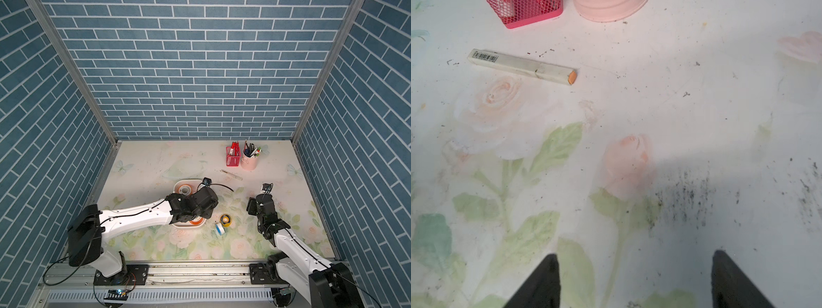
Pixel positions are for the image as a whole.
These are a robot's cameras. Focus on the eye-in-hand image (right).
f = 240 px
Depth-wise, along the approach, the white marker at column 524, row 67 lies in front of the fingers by 0.18 m.
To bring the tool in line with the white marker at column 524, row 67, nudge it left.
